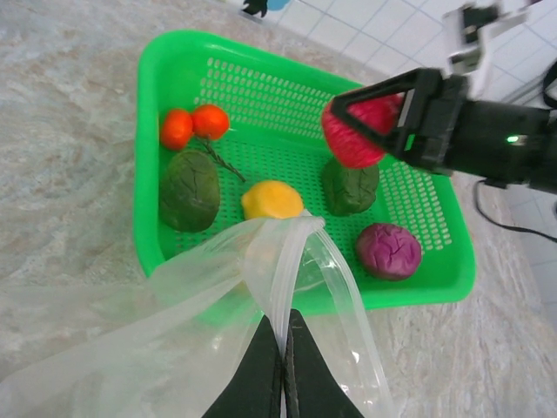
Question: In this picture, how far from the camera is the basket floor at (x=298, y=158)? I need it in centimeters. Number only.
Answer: 45.1

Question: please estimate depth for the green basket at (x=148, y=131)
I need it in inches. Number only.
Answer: 10.0

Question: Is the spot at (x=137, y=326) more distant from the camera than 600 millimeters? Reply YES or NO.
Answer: NO

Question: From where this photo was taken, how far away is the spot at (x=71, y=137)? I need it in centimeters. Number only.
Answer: 32.1

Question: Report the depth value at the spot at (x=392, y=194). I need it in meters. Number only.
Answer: 0.481

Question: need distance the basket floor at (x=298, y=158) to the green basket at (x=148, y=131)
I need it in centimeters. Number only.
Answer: 23.4

